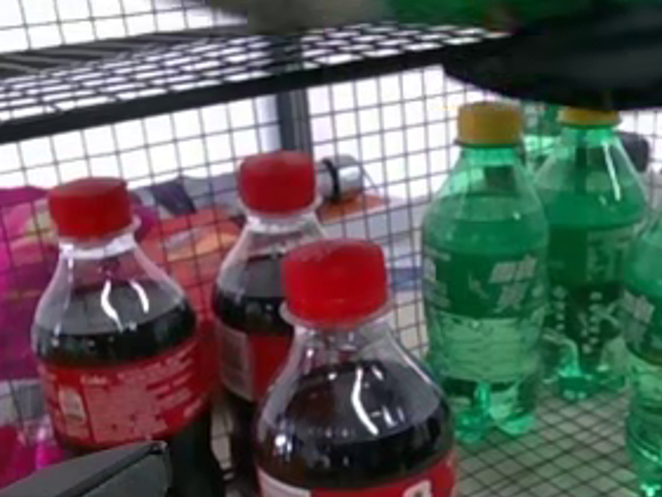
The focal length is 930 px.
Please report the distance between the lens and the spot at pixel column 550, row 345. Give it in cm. around 47.2 centimetres
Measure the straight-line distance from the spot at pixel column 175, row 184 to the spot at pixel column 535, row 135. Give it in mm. around 296 millimetres
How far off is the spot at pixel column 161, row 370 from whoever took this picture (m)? around 0.344 metres
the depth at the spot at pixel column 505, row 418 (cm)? around 44.0 centimetres
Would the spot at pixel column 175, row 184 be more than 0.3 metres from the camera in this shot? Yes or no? yes
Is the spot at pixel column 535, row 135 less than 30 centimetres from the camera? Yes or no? no
